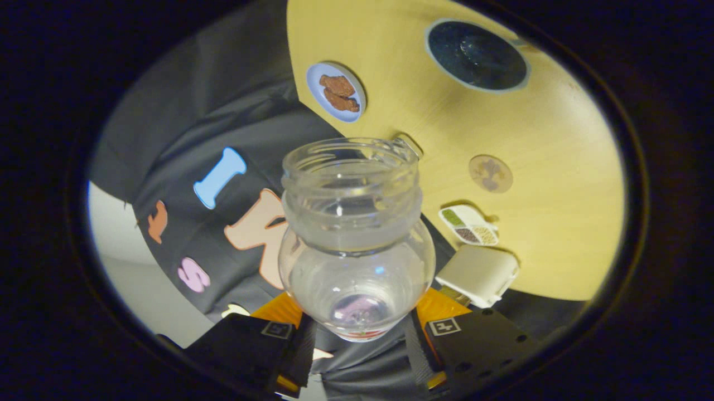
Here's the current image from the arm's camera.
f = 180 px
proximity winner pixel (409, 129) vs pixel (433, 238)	pixel (409, 129)
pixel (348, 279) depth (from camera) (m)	0.07
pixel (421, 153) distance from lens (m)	0.38
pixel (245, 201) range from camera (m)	0.62
